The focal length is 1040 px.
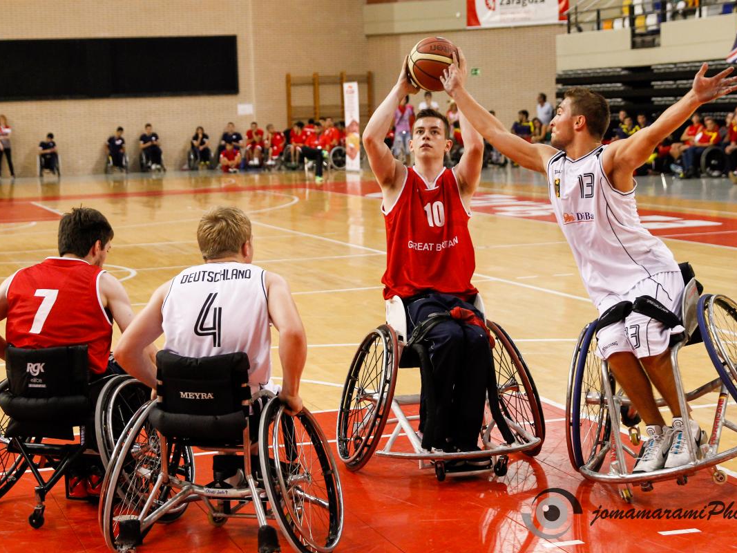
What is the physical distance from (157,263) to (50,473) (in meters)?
7.08

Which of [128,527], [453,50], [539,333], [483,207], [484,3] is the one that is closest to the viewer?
[128,527]

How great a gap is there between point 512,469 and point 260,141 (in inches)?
998

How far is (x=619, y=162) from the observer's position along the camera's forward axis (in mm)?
4229

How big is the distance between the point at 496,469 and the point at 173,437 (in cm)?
155

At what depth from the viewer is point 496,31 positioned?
29.5 meters

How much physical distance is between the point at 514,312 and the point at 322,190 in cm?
1345

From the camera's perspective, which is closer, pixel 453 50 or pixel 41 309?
pixel 41 309

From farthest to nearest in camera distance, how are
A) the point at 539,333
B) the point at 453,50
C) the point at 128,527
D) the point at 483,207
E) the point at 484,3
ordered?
the point at 484,3 > the point at 483,207 > the point at 539,333 > the point at 453,50 > the point at 128,527

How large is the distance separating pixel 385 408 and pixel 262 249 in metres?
8.46

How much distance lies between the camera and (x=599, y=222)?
4330mm

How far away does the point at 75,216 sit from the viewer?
4.31 metres

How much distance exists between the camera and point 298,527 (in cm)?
357

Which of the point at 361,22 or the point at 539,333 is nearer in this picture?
the point at 539,333

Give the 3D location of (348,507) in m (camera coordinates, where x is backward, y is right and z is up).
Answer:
(-4.25, -0.08, -0.95)

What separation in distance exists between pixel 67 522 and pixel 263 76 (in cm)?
2767

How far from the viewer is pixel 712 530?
12.5 ft

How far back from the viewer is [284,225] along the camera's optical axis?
15.2 metres

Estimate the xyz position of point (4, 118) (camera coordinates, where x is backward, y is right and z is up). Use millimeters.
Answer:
(-28007, -9861, 4276)

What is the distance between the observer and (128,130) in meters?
30.0

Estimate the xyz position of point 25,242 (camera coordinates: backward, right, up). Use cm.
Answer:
(-1397, -464, 46)

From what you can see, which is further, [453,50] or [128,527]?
[453,50]

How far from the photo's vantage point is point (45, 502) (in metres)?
4.38
